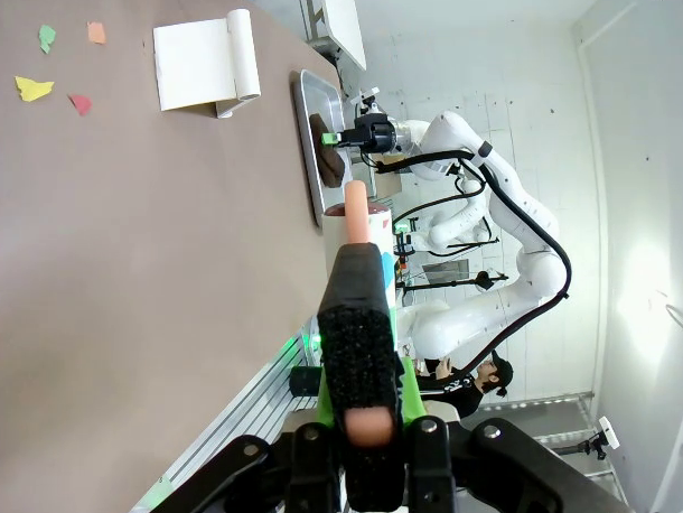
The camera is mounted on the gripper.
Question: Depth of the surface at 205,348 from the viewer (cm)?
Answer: Approx. 43.5 centimetres.

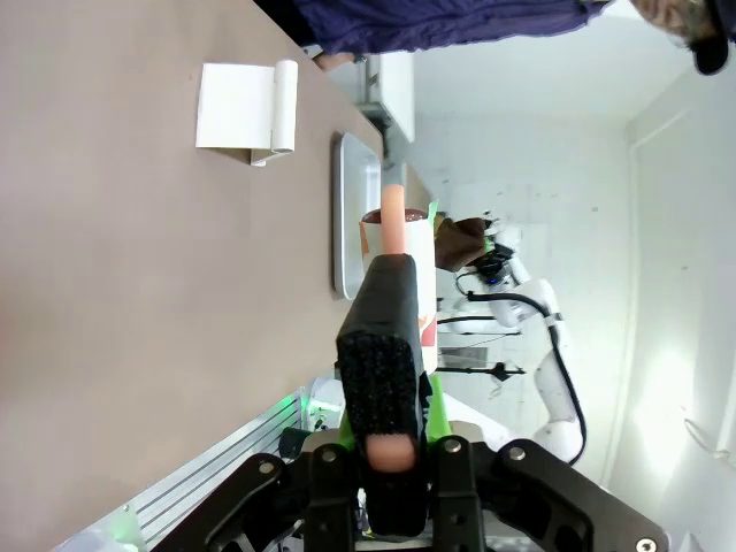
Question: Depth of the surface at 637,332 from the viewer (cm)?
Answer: Approx. 332.9 centimetres.

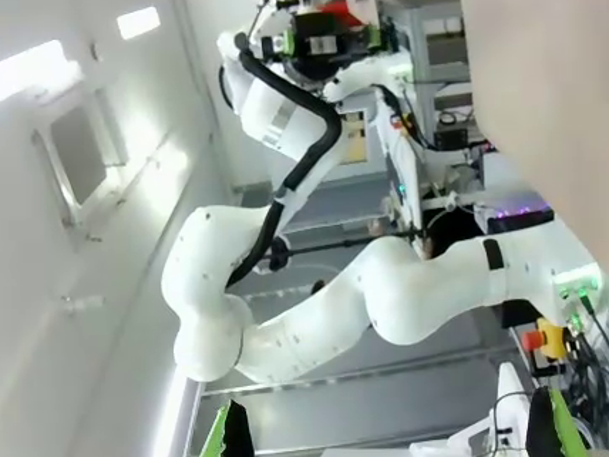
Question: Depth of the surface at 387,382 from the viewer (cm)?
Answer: Approx. 360.9 centimetres.

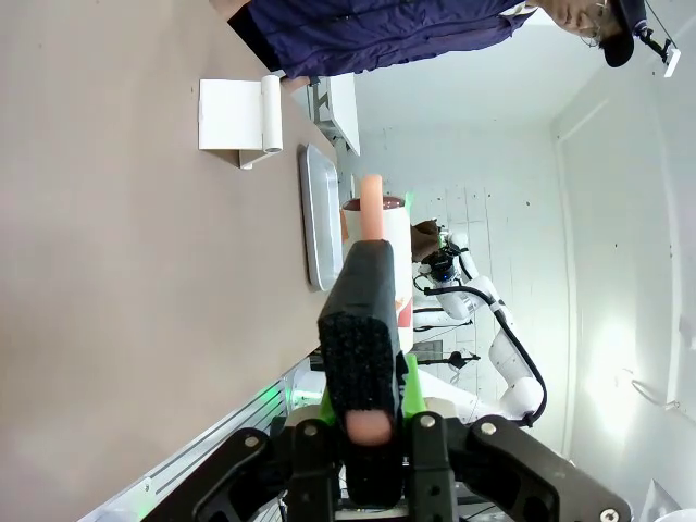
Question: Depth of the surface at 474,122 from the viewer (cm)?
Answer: Approx. 393.2 centimetres.

